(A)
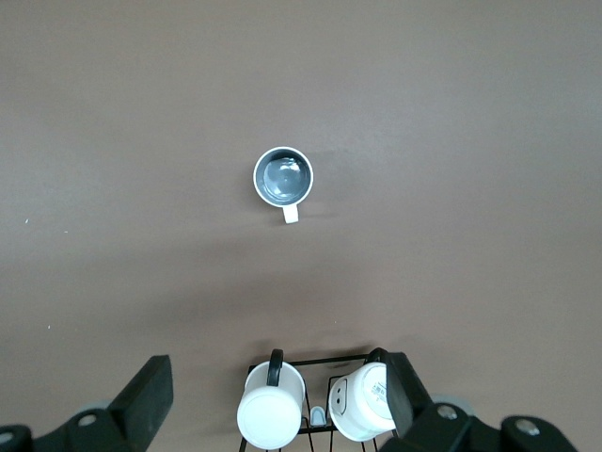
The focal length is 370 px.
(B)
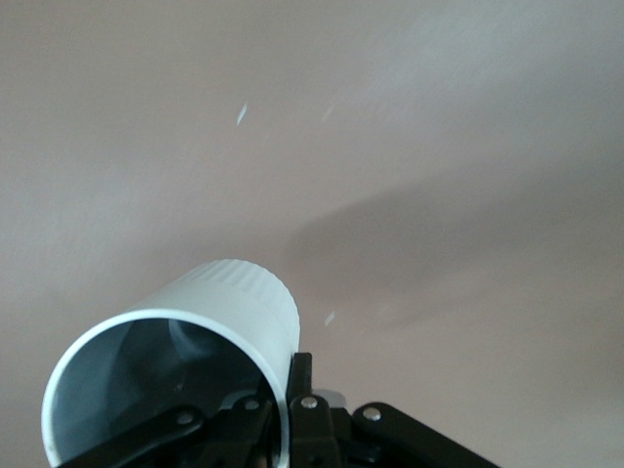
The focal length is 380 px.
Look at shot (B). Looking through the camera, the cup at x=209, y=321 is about 12.4 cm away.
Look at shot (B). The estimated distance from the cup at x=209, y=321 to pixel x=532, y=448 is 35.0 cm.
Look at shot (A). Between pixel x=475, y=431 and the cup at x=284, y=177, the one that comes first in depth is pixel x=475, y=431.
